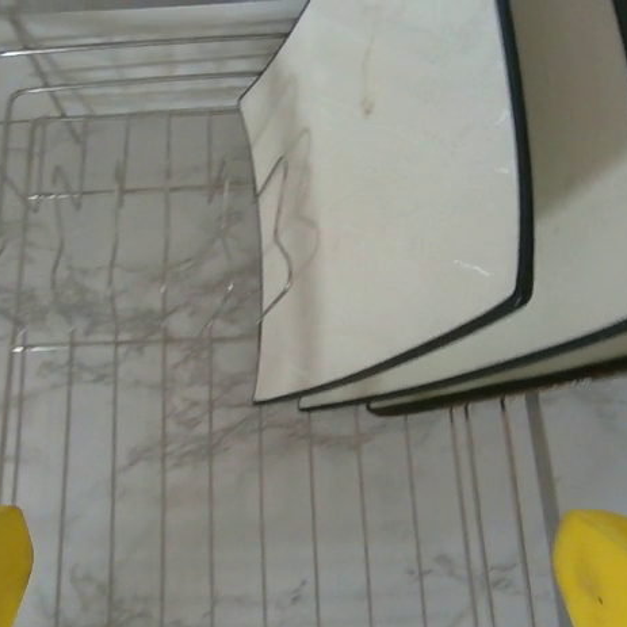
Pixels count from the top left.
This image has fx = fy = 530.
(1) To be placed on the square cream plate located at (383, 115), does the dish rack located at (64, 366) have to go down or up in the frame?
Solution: up
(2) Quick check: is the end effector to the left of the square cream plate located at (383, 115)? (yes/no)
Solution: yes
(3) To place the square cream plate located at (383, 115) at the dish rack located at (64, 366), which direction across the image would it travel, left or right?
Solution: left
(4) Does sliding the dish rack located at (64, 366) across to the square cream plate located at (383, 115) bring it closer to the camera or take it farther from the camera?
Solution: closer
